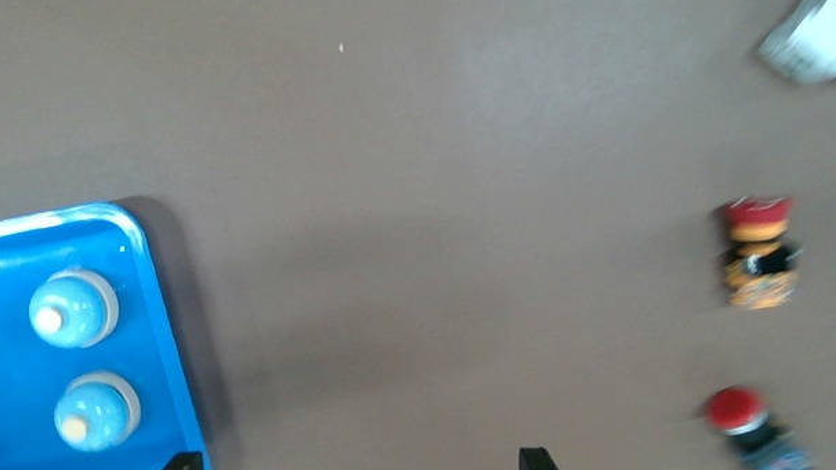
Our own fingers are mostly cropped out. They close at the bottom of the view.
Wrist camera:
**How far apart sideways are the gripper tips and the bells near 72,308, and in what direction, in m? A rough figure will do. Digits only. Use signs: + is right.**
-0.24

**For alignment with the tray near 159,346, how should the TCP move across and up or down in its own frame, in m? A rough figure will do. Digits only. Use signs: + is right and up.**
(-0.17, -0.03)

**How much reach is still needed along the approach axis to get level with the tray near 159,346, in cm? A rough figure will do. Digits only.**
25

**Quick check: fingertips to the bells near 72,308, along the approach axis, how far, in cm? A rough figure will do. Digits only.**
25

